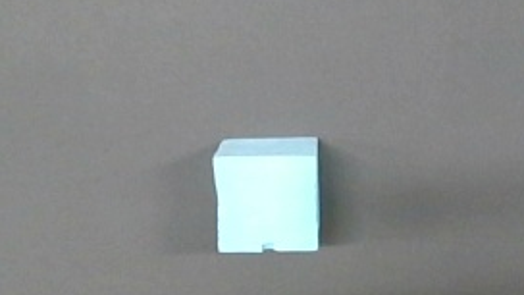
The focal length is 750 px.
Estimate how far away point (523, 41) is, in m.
0.474
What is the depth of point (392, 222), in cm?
51.0
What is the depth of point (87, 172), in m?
0.501
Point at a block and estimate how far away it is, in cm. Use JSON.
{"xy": [268, 189], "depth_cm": 43.7}
